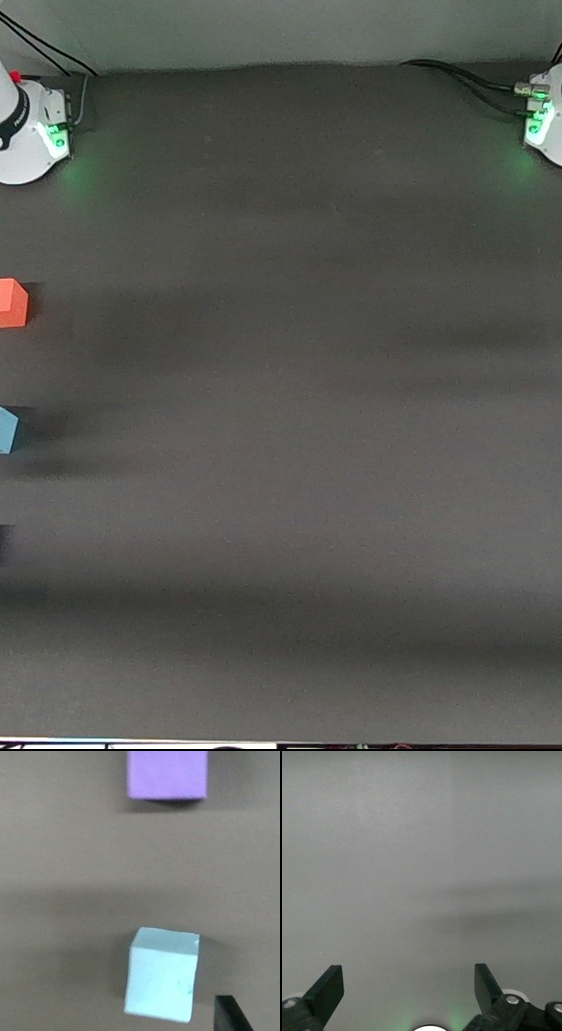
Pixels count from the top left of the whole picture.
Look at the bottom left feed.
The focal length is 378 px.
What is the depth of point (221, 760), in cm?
34.3
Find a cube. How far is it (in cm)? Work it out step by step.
Location: (162, 974)
Edge pixels: (156, 1017), (166, 929)
Apparent size = √((166 − 156)² + (1017 − 929)²) = 89 px
Real size ≈ 8.3 cm
Distance = focal length × real size / apparent size = 378 × 8.3 / 89 = 35.3 cm
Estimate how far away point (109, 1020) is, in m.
0.407
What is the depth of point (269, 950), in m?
0.361
